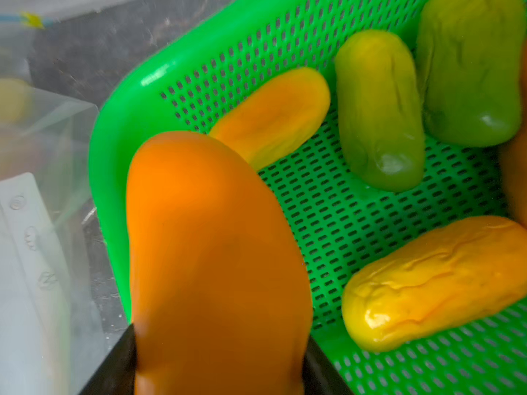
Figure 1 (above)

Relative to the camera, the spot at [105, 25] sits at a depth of 28.0cm.
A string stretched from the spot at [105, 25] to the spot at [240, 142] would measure 26.2cm.
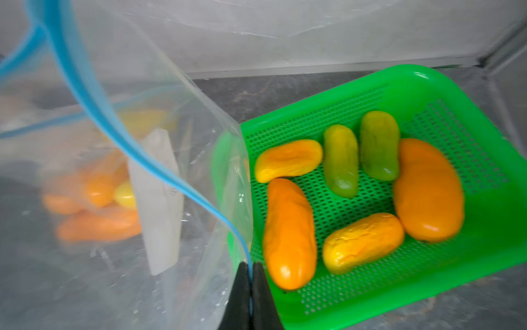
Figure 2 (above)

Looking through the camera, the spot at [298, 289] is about 26.3cm away.
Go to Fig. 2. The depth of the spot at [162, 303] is 31.7cm.
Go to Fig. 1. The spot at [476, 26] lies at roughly 18.4cm from the camera.
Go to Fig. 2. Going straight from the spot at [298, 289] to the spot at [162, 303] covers 23.4cm.
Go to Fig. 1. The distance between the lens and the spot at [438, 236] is 17.6cm.
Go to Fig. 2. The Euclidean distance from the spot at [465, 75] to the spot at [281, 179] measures 42.6cm.
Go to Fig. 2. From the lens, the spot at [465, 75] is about 36.8cm away.
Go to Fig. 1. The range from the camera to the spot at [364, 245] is 21.8cm.
